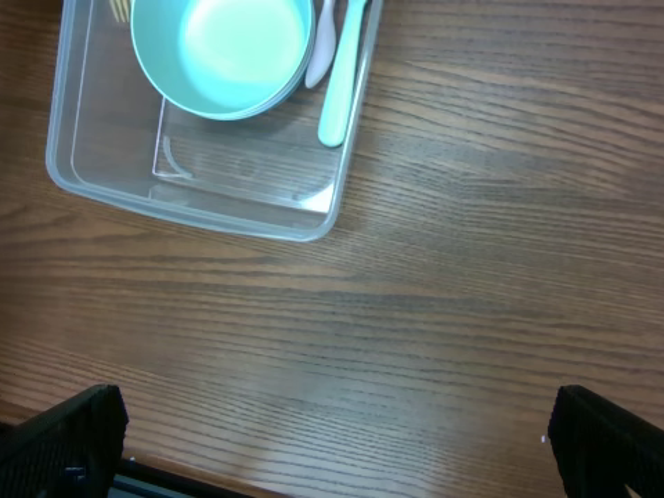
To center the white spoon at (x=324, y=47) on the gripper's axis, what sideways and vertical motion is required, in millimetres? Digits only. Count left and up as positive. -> +7, +68
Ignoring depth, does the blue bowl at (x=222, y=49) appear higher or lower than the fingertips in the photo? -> higher
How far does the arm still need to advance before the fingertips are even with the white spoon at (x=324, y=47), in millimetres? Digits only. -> 289
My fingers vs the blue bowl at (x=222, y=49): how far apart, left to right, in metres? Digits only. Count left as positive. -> +0.083
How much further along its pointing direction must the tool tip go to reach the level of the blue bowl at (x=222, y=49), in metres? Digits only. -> 0.292
